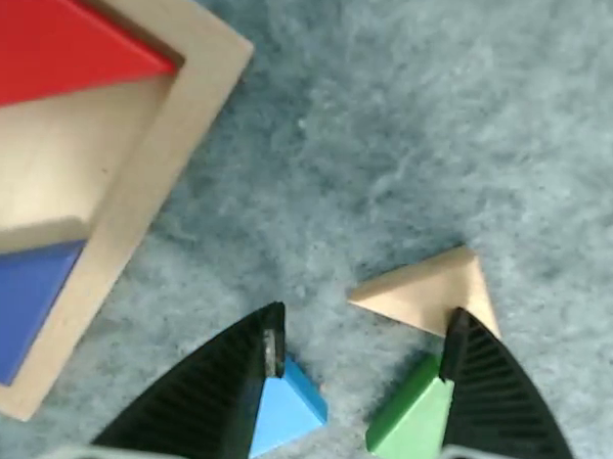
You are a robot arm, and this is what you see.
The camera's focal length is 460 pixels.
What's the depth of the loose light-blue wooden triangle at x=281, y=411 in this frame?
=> Around 13.1 cm.
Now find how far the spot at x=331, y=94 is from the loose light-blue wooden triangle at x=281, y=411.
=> ~8.7 cm
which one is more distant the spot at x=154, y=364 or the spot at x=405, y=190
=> The spot at x=154, y=364 is more distant.
